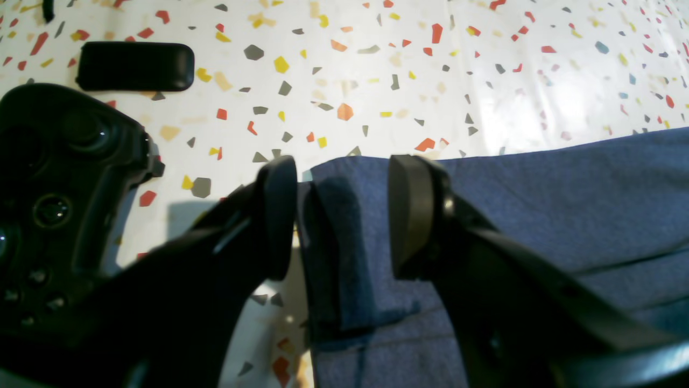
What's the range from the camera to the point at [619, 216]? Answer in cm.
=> 20.6 centimeters
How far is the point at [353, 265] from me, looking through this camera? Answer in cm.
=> 17.5 centimeters
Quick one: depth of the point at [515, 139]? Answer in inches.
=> 8.9 inches
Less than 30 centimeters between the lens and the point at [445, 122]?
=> Yes
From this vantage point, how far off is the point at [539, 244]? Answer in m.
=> 0.196 meters
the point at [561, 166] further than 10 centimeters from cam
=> Yes
